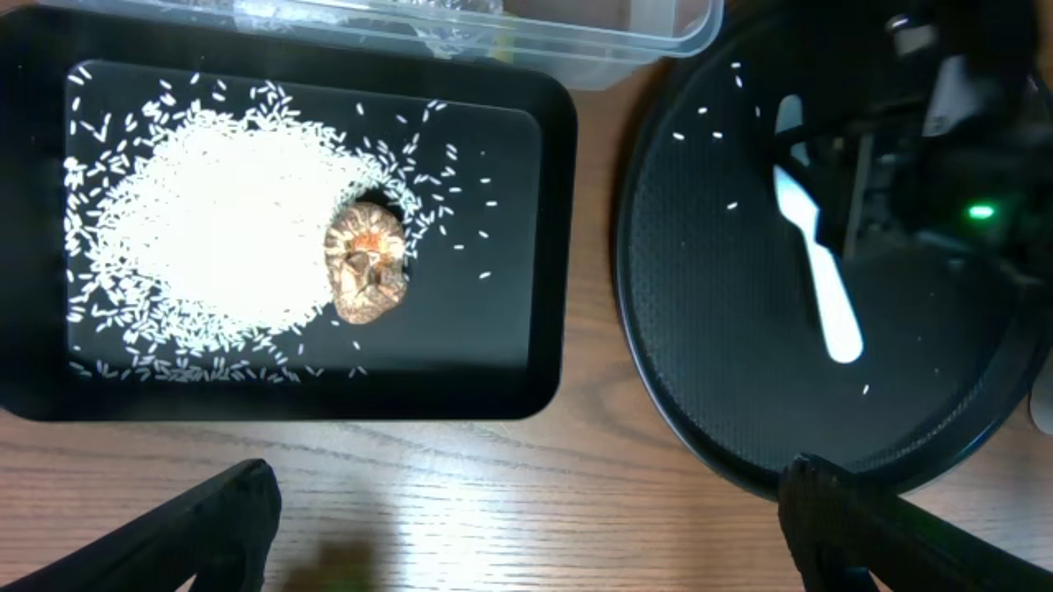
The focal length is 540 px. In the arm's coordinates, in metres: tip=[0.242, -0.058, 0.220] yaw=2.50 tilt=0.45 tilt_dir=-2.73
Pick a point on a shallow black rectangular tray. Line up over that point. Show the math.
Shallow black rectangular tray: pixel (463, 351)
Where the gripper would land: (440, 326)
Offset right in the picture ≈ 0.013 m
Offset up in the picture ≈ -0.016 m
Picture right, in the arm's axes = (cos(yaw), sin(yaw)) = (cos(2.50), sin(2.50)) = (-0.801, 0.598)
Picture up, in the arm's axes = (-sin(yaw), cos(yaw)) = (-0.598, -0.801)
Move = offset right * picture right + offset up * picture up = 0.013 * (-0.801, 0.598) + (-0.016) * (-0.598, -0.801) = (-0.001, 0.021) m
Goal = tip + move = (0.242, -0.058) + (-0.001, 0.021) = (0.241, -0.037) m
Length of the move = sqrt((-0.001)^2 + 0.021^2) = 0.021 m
Lined up before moving (within 0.02 m)? 0.021 >= 0.02, so no
